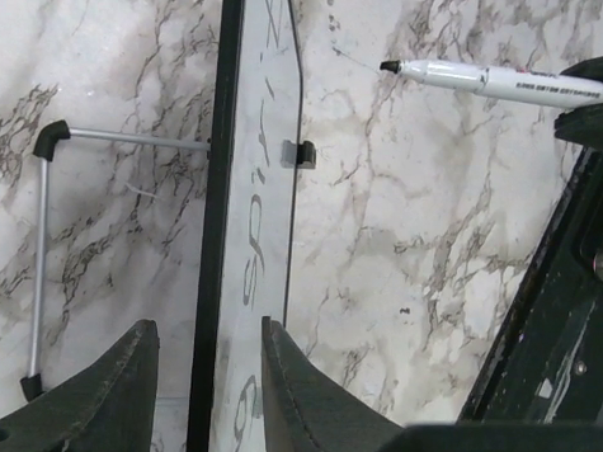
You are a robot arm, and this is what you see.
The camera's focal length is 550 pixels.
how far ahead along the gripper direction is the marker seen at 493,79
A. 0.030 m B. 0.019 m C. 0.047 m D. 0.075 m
D
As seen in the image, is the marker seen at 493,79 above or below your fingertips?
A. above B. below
A
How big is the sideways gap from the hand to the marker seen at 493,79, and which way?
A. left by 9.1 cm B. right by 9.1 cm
B
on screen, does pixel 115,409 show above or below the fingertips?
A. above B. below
B
